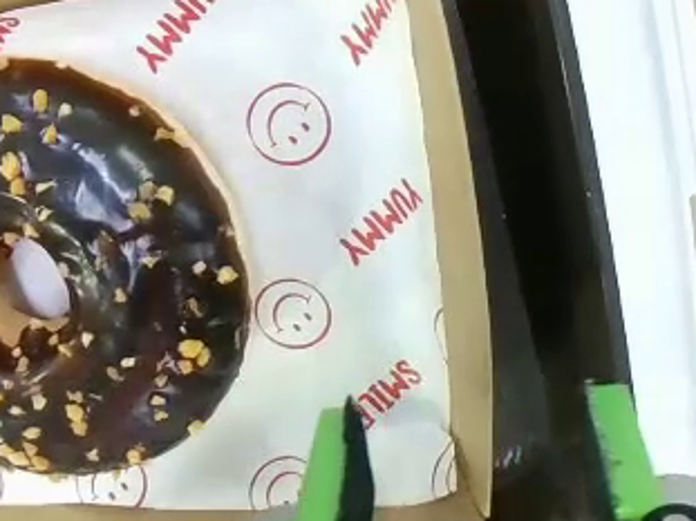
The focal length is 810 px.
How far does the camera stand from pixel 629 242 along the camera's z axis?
0.412 meters

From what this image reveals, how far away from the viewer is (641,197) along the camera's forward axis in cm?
40.0

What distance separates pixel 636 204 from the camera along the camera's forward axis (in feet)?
1.317

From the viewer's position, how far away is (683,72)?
1.164 feet

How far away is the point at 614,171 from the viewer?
1.295 ft

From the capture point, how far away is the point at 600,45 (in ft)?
1.214
